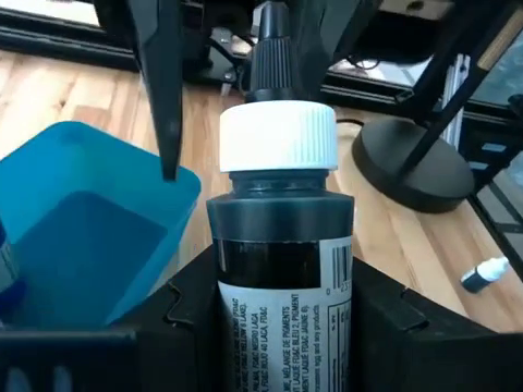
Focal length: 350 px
Edge to edge, the white cap at [279, 136] spans 0.014m.
Lengthwise, the white cap at [279, 136] comes in at around 0.025m.
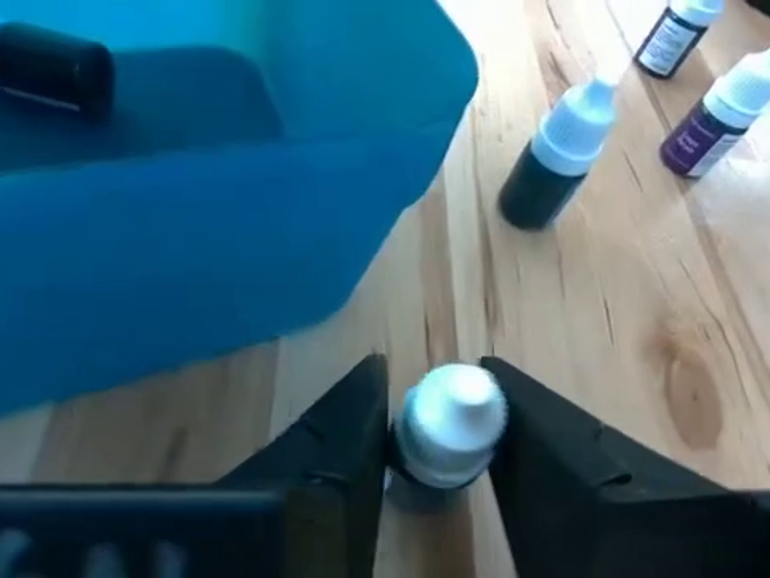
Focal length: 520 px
Edge to edge, the dark food coloring bottle at [560, 153] spans 0.016m.
Lengthwise, the dark food coloring bottle at [560, 153] comes in at around 0.046m.
